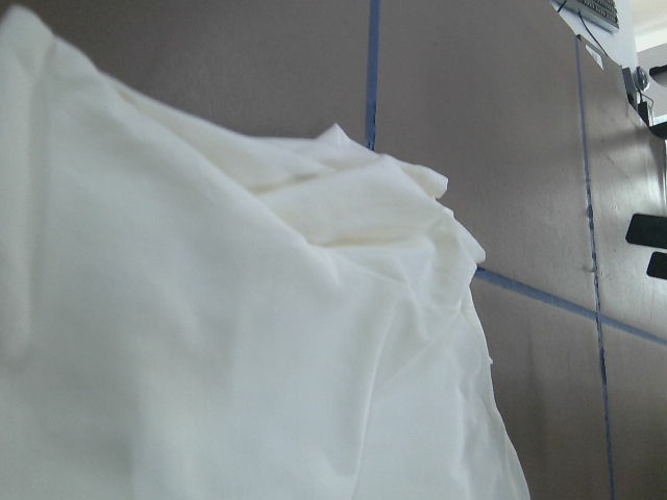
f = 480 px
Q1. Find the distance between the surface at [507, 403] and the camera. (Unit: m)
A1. 0.389 m

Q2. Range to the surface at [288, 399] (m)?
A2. 0.239 m

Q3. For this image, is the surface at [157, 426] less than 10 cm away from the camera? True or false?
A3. false

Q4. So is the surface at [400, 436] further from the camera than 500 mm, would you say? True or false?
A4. false

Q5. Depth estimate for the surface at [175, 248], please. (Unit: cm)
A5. 21.1 cm

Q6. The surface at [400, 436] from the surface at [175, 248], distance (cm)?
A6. 17.7 cm

